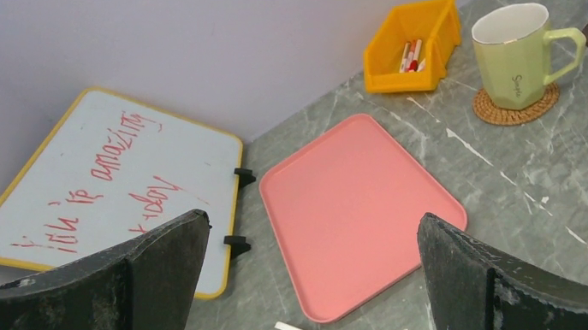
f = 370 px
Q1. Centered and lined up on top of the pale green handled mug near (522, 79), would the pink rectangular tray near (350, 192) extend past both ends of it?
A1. Yes.

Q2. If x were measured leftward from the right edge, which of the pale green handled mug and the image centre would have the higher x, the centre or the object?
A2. The centre.

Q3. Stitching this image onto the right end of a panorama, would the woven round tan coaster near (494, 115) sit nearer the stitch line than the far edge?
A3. No.

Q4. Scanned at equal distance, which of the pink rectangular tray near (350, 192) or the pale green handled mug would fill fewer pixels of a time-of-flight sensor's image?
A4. The pale green handled mug.

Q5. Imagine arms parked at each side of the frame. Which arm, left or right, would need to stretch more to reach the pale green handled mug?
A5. Left.

